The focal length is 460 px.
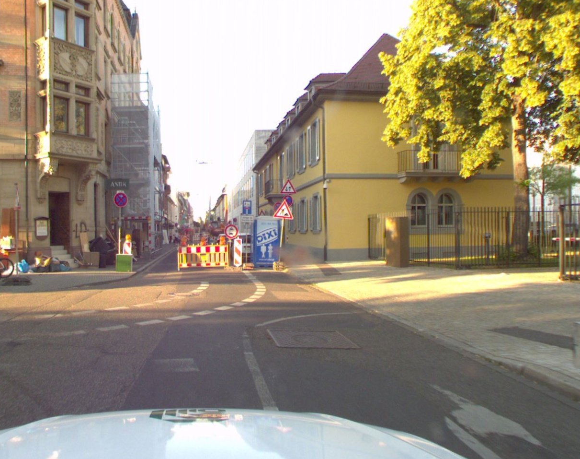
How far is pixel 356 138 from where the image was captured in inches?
929

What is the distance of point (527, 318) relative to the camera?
9140 millimetres

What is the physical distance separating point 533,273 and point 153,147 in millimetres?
19954

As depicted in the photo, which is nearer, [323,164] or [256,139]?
[323,164]

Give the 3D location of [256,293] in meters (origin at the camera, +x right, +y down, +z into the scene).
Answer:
(-0.96, 1.64, 12.16)

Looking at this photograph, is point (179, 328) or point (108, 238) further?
point (108, 238)

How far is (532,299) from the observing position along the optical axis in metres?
11.3

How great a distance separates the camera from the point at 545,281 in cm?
1418

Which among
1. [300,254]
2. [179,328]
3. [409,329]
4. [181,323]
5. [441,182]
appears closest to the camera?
[179,328]

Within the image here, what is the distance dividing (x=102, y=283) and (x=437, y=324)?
953 centimetres

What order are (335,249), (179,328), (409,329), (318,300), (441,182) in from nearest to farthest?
1. (179,328)
2. (409,329)
3. (318,300)
4. (335,249)
5. (441,182)

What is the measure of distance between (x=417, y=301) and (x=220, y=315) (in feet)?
15.8

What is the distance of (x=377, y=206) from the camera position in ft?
78.6

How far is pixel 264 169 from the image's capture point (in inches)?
1734

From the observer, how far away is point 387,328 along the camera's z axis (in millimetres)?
8133

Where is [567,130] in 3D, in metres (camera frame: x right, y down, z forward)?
(9.48, -3.49, 19.41)

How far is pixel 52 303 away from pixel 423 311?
7.77 meters

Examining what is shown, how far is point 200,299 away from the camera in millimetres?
10578

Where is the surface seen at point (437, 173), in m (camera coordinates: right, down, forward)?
(6.61, -2.59, 24.26)

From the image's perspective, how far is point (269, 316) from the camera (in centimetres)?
866

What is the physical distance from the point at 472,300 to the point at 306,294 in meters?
3.62

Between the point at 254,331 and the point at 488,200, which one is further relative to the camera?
the point at 488,200

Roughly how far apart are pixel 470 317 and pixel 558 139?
16.1 metres
